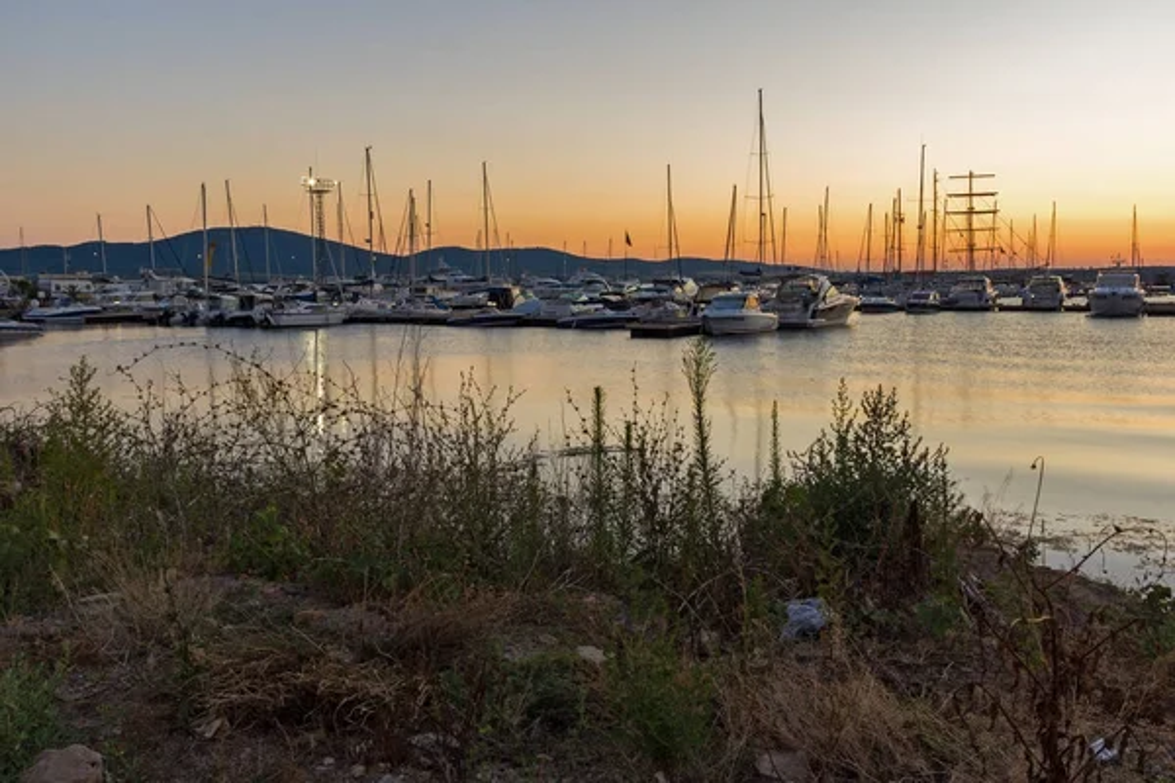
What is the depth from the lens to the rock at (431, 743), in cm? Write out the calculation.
Opposite edges: (409, 739), (460, 745)
Actual size across the view ≈ 19.5 cm
Size in the image = √((460 − 409)² + (745 − 739)²) = 51 px
Focal length ≈ 970 px
Distance from the camera = focal length × actual size ÷ size in the image = 970 × 19.5 ÷ 51 = 370.9 cm
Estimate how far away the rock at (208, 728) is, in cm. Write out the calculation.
Opposite edges: (195, 735), (227, 722)
Actual size across the view ≈ 13.2 cm
Size in the image = √((227 − 195)² + (735 − 722)²) = 35 px
Distance from the camera = focal length × actual size ÷ size in the image = 970 × 13.2 ÷ 35 = 365.8 cm
